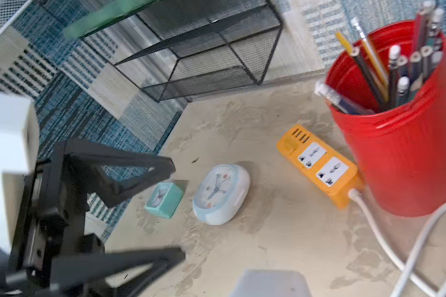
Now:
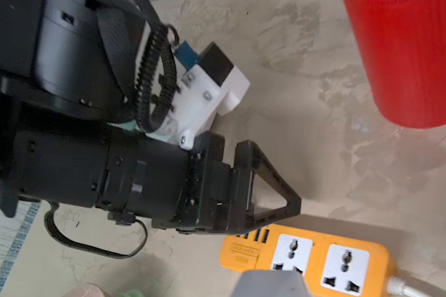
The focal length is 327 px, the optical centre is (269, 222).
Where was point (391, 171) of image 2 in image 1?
[383, 250]
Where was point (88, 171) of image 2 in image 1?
moved
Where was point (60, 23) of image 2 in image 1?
moved
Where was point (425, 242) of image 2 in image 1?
out of view
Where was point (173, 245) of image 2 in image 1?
out of view
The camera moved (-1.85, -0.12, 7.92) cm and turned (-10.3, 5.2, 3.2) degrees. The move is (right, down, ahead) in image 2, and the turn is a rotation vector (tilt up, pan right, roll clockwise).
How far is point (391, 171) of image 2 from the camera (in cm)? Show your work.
Same point in image 1: (383, 250)
Lens distortion: small
With the camera's turn undone = (383, 250) rotated by (10.3, -5.2, -3.2) degrees = (351, 186)
Disparity in x = 351 - 391 = -40 px
Pixels from centre = 351 - 269 = 82 px
Depth = (focal length * move right - pixels from centre * move ahead) / disparity = (327 * (-1.85) - 82 * 7.92) / (-40) = (-604.95 - 649.44) / (-40) = -1254.39 / (-40) = 31.4 cm
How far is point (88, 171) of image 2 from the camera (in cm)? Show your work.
Same point in image 1: it moved, so can't triangulate
Depth by eye: about 20.4 cm
